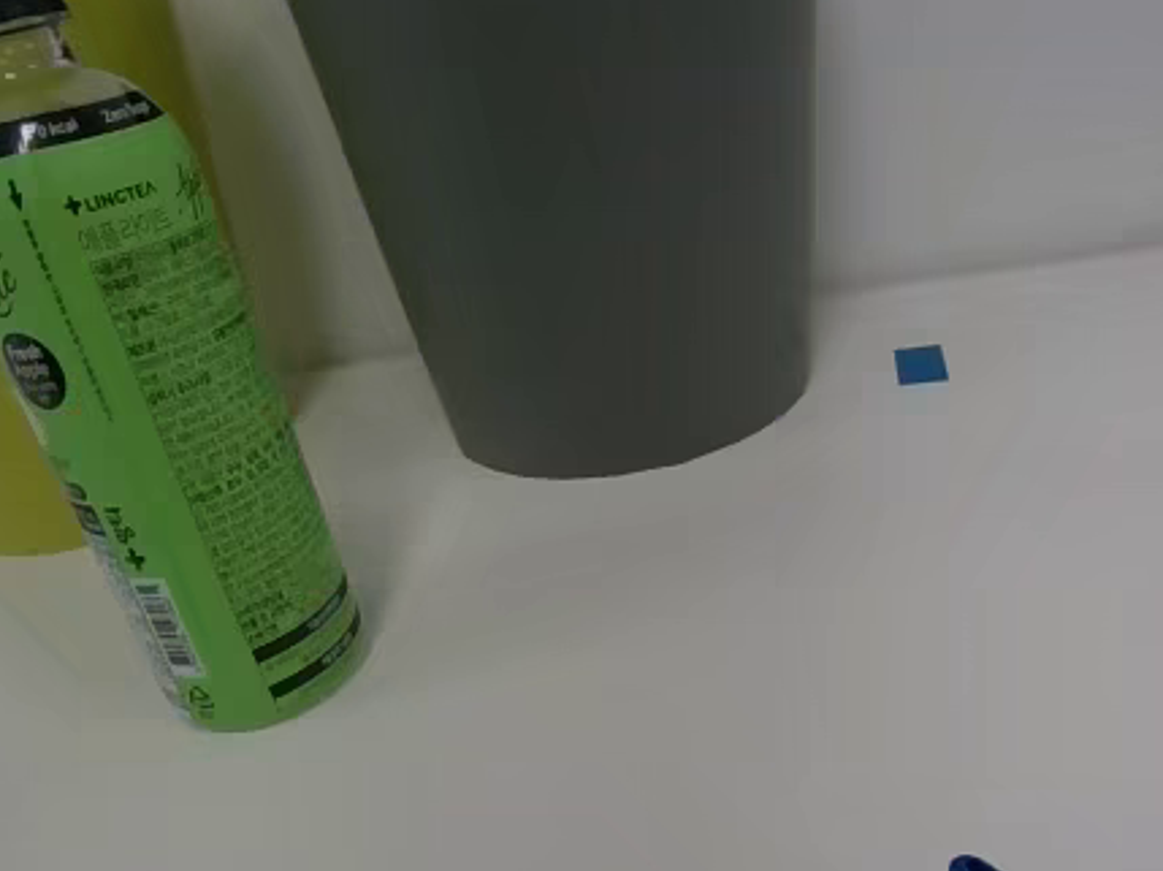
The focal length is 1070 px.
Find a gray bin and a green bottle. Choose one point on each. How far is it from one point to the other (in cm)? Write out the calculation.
Gray bin: pixel (565, 50), depth ≈ 32.0 cm
Green bottle: pixel (85, 242), depth ≈ 23.8 cm
Difference in the image plane ≈ 13.8 cm
Depth difference = 32.0 − 23.8 = 8.2 cm
Total distance = √(difference in the image plane² + depth difference²) = √(13.8² + 8.2²) = 16.1 cm
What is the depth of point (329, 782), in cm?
28.6
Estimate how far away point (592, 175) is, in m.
0.342
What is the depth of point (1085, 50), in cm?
44.7
